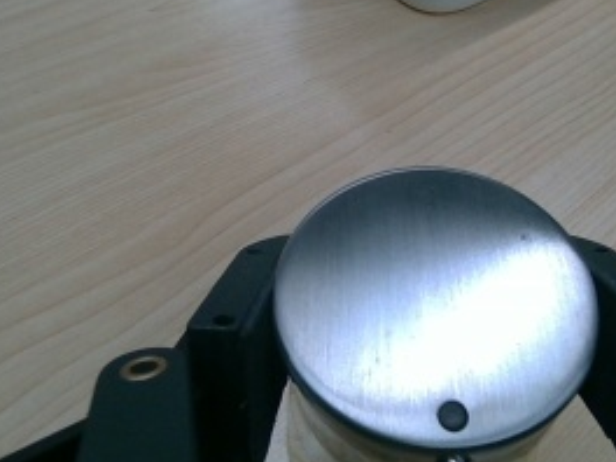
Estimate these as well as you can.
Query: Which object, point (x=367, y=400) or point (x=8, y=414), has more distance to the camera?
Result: point (x=8, y=414)
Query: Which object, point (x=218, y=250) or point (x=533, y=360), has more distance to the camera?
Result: point (x=218, y=250)
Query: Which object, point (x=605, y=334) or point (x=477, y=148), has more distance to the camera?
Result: point (x=477, y=148)
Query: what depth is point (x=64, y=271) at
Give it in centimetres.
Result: 21.7
